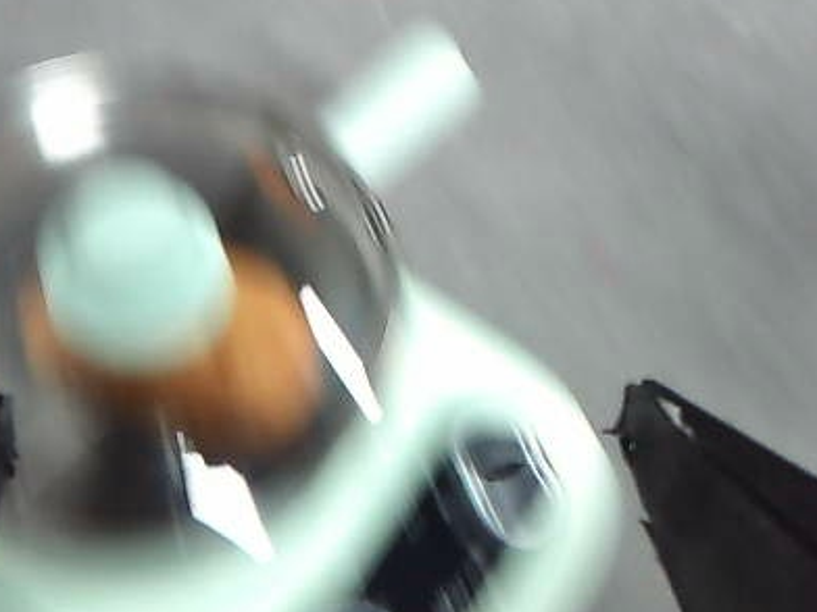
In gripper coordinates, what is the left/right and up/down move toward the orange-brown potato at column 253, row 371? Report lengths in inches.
Left by 0.8 inches, down by 2.9 inches.
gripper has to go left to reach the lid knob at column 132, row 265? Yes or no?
Yes.
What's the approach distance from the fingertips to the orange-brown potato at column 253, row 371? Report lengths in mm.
132 millimeters.
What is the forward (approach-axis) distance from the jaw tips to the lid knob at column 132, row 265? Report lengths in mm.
107 millimeters.
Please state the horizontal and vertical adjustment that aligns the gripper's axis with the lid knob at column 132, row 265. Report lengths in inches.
Left by 1.9 inches, down by 1.1 inches.
